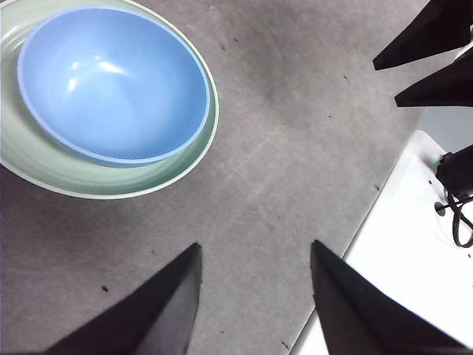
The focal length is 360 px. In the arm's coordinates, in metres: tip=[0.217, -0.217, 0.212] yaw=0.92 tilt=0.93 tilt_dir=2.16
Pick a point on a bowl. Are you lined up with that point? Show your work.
Bowl: at (115, 83)
Spot straight below the gripper: (161, 316)
Offset right in the image ≈ -0.068 m
Offset up in the image ≈ 0.172 m
Image right, in the arm's axes = (cos(yaw), sin(yaw)) = (cos(0.92), sin(0.92)) = (0.606, 0.796)
Image up, in the arm's axes = (-sin(yaw), cos(yaw)) = (-0.796, 0.606)
Move = offset right · image right + offset up · image up = -0.068 · (0.606, 0.796) + 0.172 · (-0.796, 0.606) = (-0.178, 0.050) m
New position = tip + move = (0.217, -0.217) + (-0.178, 0.050) = (0.039, -0.167) m
Length of the move = √((-0.178)² + 0.050²) = 0.185 m
Lined up (within 0.02 m)? 0.185 ≥ 0.02, so no
